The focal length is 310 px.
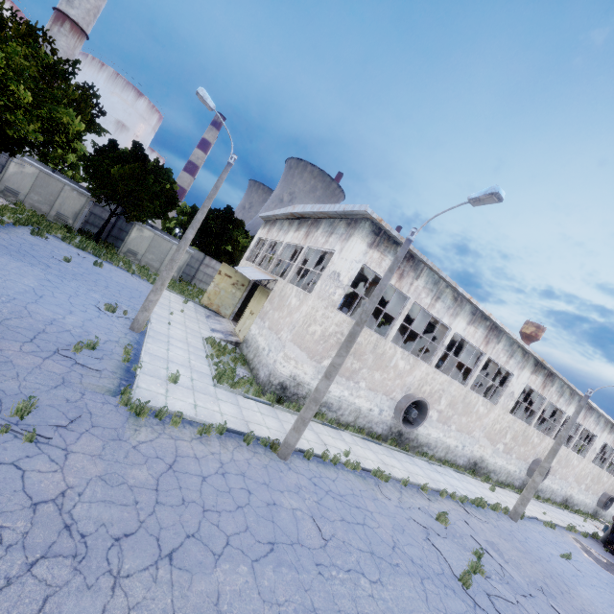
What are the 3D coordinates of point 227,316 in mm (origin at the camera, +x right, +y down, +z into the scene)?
(-6538, 753, 25359)

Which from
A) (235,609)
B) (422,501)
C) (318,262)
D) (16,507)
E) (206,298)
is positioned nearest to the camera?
(16,507)

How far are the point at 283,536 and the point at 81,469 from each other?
4.61m

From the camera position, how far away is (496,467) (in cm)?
2455

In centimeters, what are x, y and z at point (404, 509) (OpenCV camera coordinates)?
(374, 780, 1180)

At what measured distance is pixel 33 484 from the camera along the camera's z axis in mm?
5238

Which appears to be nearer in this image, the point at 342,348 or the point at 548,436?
the point at 342,348

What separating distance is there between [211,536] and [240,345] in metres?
14.5

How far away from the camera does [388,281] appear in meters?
10.3

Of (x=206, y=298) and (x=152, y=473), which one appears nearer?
(x=152, y=473)

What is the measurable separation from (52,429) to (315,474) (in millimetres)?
7727

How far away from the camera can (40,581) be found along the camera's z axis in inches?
162

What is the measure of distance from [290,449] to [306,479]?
3.43 feet

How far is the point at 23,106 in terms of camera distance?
485 inches

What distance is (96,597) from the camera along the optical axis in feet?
14.1

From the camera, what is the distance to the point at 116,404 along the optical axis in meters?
8.36

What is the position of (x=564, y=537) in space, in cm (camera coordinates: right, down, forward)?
(1745, 1563, 2080)

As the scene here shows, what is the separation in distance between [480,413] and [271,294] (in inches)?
667

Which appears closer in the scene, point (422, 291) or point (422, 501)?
point (422, 501)

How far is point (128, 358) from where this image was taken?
420 inches

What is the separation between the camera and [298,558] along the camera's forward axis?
269 inches

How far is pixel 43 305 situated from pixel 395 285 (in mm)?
15166

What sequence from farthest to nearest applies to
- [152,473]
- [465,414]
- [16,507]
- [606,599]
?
[465,414] > [606,599] > [152,473] > [16,507]
